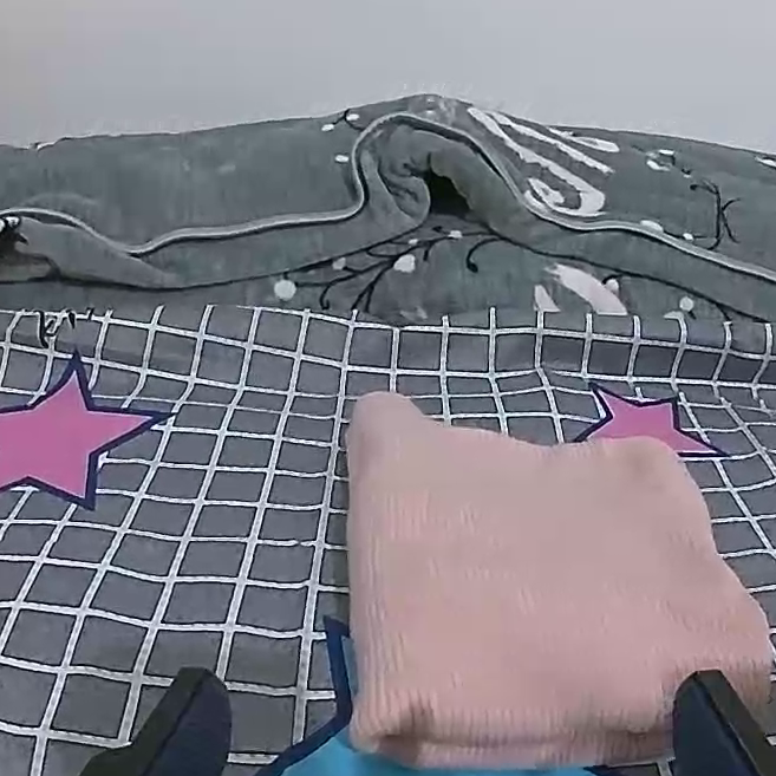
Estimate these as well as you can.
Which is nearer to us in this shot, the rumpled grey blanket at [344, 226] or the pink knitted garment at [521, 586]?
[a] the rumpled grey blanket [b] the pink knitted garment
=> [b]
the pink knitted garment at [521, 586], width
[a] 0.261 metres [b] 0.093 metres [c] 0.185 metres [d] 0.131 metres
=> [c]
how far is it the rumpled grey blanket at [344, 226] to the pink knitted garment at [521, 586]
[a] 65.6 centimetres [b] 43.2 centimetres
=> [b]
